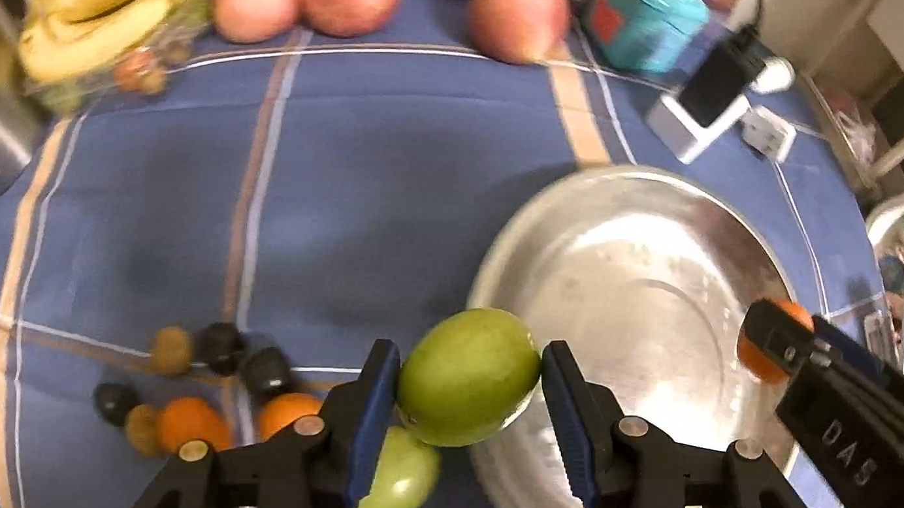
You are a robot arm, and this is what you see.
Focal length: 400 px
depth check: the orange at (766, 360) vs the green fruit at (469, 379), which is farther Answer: The orange, by depth.
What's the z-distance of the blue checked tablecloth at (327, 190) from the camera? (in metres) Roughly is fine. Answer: Its depth is about 0.22m.
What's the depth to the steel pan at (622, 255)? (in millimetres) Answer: 228mm from the camera.
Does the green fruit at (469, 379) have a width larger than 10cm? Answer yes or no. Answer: No.
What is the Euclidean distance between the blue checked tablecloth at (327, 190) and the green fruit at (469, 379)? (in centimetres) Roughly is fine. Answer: Just about 15cm.
